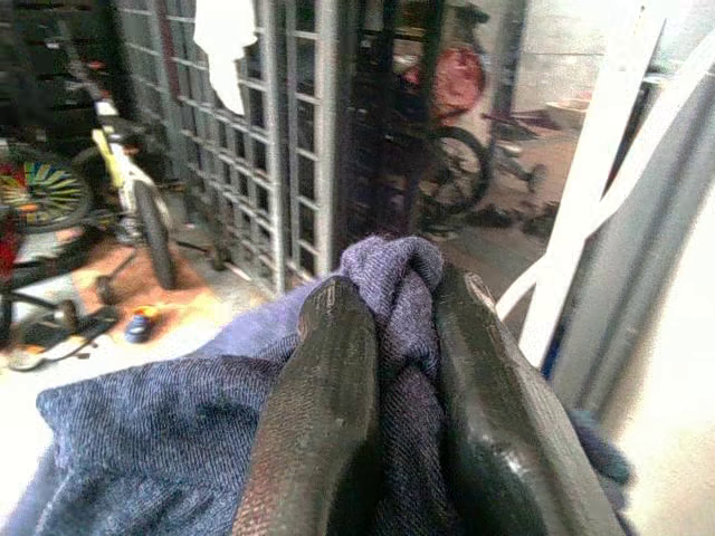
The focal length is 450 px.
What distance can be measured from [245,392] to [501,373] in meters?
0.043

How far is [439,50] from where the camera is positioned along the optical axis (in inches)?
37.16

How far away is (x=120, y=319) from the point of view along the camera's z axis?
133.0 cm

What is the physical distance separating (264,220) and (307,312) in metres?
1.322

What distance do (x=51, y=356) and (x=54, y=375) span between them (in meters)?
0.066

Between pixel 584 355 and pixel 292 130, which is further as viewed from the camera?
pixel 292 130

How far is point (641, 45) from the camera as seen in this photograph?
0.516 m

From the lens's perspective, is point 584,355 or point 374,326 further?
point 584,355

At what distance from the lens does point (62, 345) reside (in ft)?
3.994

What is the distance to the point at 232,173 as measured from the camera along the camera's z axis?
1.437 metres

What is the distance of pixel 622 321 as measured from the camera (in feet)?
1.891

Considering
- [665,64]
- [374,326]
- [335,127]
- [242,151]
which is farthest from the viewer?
[242,151]

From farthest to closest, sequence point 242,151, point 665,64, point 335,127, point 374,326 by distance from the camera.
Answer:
point 242,151, point 335,127, point 665,64, point 374,326

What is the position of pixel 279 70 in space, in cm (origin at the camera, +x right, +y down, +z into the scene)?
(-18.8, -45.3, 108.2)

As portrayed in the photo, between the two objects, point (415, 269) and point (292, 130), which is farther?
point (292, 130)

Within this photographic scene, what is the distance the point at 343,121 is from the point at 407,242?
99.0 cm

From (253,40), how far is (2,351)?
3.410 feet

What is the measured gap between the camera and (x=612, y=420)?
2.209 ft

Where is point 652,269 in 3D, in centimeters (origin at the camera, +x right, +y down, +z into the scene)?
(34.9, 1.1, 53.6)

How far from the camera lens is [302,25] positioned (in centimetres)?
100.5

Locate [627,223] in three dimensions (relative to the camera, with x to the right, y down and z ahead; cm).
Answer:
(32.0, -4.3, 53.8)

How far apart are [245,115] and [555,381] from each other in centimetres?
103.9

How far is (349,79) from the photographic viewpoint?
1001 millimetres
